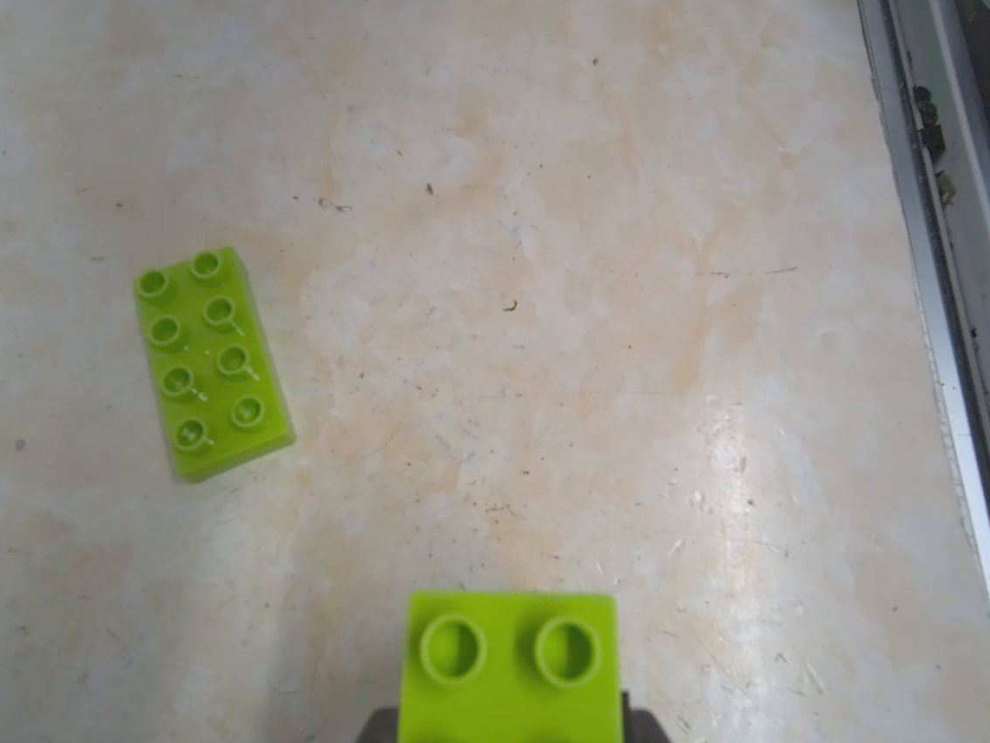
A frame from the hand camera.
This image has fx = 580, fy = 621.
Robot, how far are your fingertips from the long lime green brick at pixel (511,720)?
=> Close to 18 millimeters.
